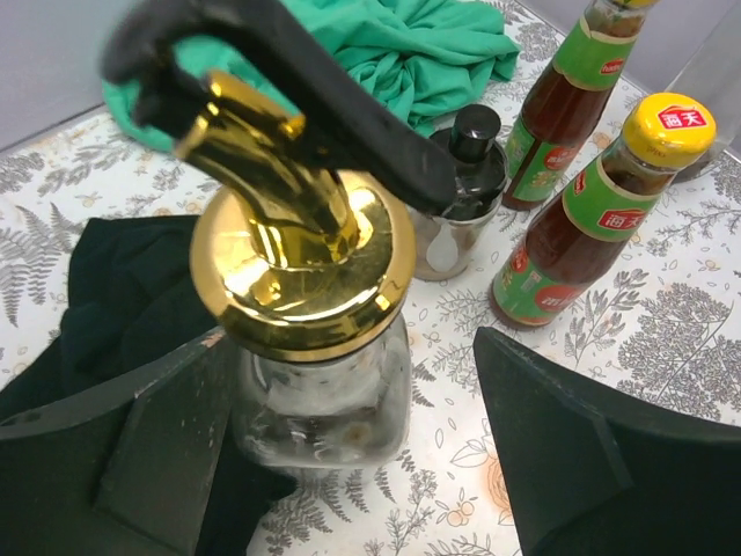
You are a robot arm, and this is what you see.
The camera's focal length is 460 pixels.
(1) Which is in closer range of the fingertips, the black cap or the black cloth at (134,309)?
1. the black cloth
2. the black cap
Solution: 2
